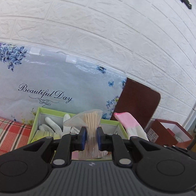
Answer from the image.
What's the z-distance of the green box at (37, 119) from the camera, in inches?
10.4 in
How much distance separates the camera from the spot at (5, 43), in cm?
22.1 cm
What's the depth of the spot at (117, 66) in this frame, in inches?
14.0 in
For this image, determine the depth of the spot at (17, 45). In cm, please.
23.3 cm
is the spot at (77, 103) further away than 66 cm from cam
No
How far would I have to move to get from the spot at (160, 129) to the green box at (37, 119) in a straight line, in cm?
50.1 cm
